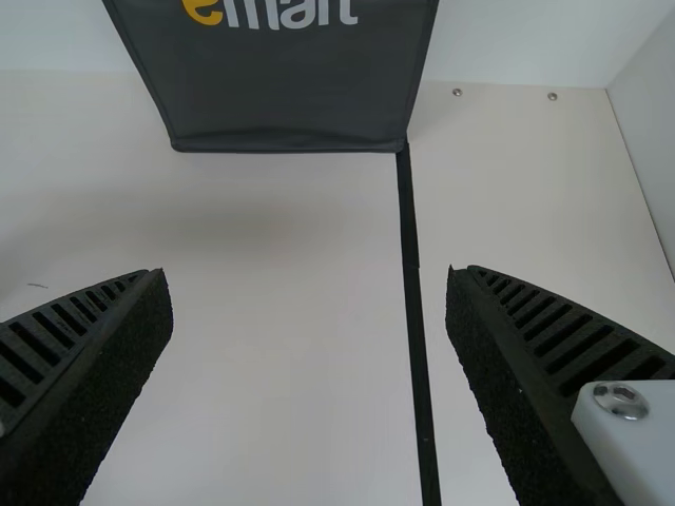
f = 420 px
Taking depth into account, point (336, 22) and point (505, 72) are thirty-three centimetres apart.
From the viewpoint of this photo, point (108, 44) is fifty-four centimetres away.
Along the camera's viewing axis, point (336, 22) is thirty-six centimetres out.
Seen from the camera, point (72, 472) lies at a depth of seven centimetres.
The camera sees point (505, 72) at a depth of fifty-eight centimetres.
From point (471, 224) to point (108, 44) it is fifty-two centimetres.
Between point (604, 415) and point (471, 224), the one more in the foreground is point (604, 415).
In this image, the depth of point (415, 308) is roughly forty-five centimetres.
